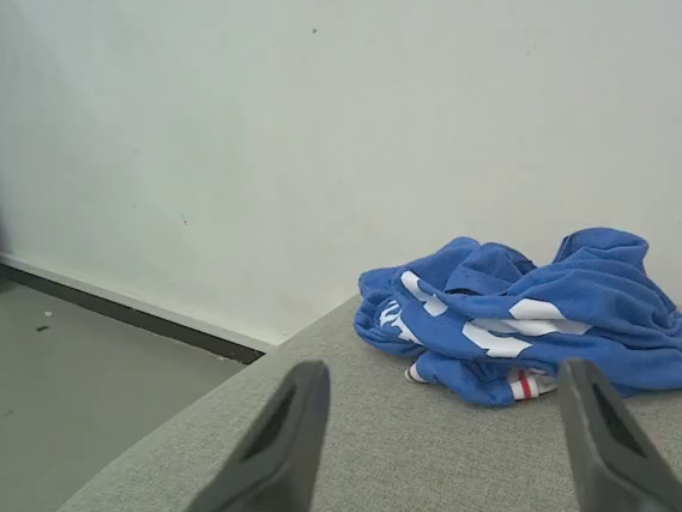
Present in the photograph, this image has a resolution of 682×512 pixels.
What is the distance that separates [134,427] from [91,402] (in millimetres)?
127

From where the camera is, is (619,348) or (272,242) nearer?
(619,348)

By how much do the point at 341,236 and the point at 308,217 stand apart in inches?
2.42

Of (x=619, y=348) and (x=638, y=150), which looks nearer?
(x=619, y=348)

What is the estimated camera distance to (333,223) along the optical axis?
91.4 centimetres

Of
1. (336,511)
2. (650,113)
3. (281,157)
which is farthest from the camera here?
(281,157)

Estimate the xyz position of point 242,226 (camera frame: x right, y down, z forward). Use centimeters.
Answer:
(-15.7, -4.7, 103.3)

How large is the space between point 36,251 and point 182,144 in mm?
616

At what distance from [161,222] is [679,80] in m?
0.897

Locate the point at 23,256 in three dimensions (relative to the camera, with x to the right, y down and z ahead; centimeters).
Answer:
(-71.3, 0.4, 151.6)

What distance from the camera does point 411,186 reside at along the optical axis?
31.79 inches

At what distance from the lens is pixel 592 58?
61.1cm

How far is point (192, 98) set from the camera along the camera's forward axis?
3.256ft

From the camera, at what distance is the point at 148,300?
128.7cm

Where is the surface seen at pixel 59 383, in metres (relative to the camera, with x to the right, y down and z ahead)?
(-0.500, 0.233, 1.173)

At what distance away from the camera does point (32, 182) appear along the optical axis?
53.37 inches

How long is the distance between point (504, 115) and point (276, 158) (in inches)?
14.69

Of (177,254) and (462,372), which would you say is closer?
(462,372)

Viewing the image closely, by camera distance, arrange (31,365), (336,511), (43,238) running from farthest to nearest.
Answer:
(43,238)
(31,365)
(336,511)

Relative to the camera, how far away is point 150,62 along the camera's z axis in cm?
101.7

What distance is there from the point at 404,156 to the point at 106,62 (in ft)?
1.877

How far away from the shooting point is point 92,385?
1.157m

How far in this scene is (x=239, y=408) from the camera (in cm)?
41.7
